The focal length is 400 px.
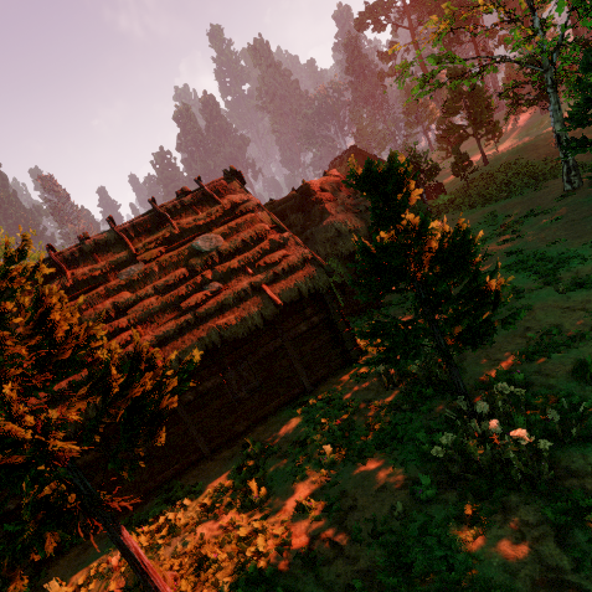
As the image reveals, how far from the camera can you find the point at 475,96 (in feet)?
120

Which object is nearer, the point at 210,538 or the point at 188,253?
the point at 210,538

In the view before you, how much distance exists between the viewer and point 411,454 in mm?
8919

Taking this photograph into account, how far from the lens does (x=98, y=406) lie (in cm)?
1041

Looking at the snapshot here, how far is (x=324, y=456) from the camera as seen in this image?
32.0 ft

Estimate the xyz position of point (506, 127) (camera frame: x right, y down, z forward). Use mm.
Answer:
(27883, -22098, 57968)

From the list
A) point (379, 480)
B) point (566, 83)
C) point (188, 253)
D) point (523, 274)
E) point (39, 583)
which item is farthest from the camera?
point (566, 83)

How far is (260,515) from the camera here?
28.6 ft

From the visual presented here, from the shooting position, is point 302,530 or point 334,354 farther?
point 334,354

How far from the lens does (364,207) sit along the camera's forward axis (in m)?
19.7

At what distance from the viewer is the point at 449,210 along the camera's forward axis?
3078 cm

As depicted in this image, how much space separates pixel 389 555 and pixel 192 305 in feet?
28.0

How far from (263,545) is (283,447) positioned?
3.40 m

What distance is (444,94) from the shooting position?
244ft

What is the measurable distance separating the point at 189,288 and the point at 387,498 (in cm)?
835

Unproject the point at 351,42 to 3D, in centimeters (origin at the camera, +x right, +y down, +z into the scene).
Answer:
(971, -4539, 7832)

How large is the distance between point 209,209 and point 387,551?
12422 millimetres

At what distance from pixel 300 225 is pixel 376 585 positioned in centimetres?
1575

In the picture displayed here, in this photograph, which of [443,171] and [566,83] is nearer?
[566,83]

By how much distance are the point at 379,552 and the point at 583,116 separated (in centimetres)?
1878

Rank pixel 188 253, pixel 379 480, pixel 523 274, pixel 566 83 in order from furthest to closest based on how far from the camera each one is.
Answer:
pixel 566 83
pixel 523 274
pixel 188 253
pixel 379 480

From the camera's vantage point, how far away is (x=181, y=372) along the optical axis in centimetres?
705

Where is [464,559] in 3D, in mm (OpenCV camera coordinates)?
(2639, 4149, 6044)
